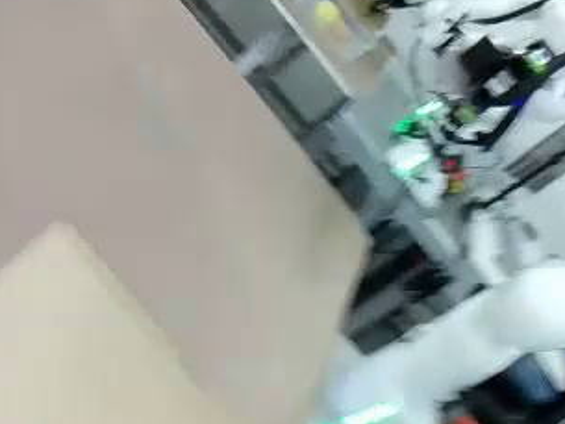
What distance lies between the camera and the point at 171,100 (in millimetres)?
805

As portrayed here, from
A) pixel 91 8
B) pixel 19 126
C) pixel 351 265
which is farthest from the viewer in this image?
pixel 351 265

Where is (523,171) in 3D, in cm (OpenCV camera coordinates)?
(87.3, -16.4, 235.3)

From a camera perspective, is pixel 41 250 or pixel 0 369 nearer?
pixel 0 369

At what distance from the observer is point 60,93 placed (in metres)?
0.640

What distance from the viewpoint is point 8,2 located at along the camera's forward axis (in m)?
0.654

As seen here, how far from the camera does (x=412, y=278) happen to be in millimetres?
2148

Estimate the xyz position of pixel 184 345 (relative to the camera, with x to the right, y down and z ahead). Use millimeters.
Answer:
(-87, 114, 574)

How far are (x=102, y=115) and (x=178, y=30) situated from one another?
0.305 meters

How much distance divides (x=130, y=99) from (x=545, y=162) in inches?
74.92

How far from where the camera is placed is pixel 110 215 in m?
0.601

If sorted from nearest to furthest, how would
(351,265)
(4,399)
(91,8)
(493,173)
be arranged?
(4,399)
(91,8)
(351,265)
(493,173)

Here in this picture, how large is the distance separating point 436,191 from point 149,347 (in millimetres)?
1696

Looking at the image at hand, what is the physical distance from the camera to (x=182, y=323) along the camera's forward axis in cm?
59.3

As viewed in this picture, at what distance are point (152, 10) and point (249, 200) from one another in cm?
31.8

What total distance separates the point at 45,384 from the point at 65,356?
27mm

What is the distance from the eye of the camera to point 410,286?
2.163m

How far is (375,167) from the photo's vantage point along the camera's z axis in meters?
1.839

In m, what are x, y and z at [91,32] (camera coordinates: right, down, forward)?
(-0.225, -0.212, 0.751)

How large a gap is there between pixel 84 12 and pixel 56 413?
561 mm

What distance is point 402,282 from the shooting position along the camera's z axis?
2167 millimetres

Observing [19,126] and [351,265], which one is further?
[351,265]

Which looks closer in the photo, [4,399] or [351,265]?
[4,399]
